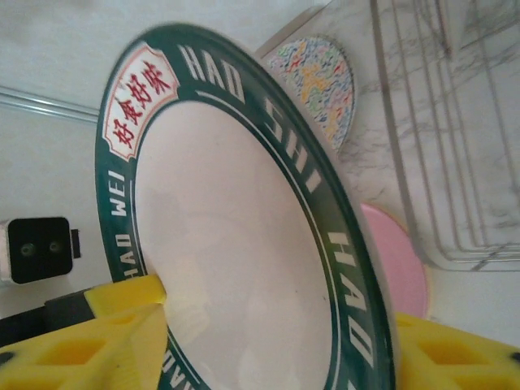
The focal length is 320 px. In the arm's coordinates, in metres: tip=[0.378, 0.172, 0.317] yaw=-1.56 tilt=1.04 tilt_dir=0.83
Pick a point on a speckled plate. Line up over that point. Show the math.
Speckled plate: at (318, 80)
Spot straight below the gripper: (298, 315)
Gap right in the picture ≈ -0.208 m, after correcting for the viewing angle (in raw pixels, the point is right of the landing spot)
Gap up in the picture ≈ 0.281 m
Picture right, in the arm's axes = (cos(yaw), sin(yaw)) = (cos(-1.56), sin(-1.56)) = (0.011, -1.000)
Picture up, in the arm's axes = (-sin(yaw), cos(yaw)) = (1.000, 0.011)
Move = gap right × picture right + gap up × picture up = -0.208 × (0.011, -1.000) + 0.281 × (1.000, 0.011) = (0.279, 0.211) m
New position = tip + move = (0.378, 0.172) + (0.279, 0.211) = (0.657, 0.383) m
Length of the move = √(0.279² + 0.211²) = 0.350 m
Lined up before the move (within 0.02 m)? 0.350 ≥ 0.02, so no
